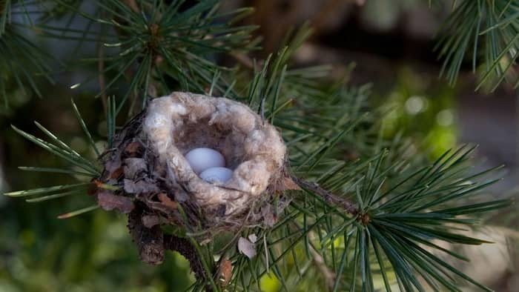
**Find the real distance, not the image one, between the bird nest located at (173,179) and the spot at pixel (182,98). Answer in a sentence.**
The real-world distance between the bird nest located at (173,179) and the spot at pixel (182,98) is approximately 1.1 inches.

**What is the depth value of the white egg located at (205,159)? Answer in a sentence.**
Relative to the camera, the white egg located at (205,159) sits at a depth of 11.6 inches.

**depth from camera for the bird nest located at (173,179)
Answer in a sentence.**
The z-distance from the camera to the bird nest located at (173,179) is 10.1 inches.

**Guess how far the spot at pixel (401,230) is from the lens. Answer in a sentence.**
The spot at pixel (401,230) appears at a camera distance of 10.0 inches.

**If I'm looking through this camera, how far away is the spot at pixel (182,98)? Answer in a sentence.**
The camera sees the spot at pixel (182,98) at a depth of 10.7 inches.

